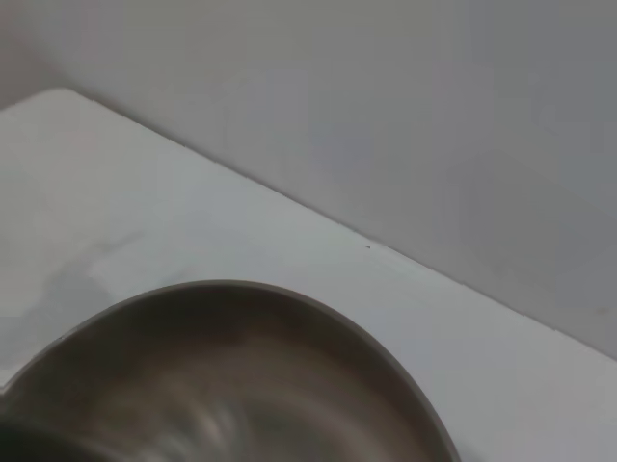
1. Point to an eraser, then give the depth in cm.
Not in view
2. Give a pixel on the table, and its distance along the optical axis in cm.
(x=146, y=211), 55.0 cm
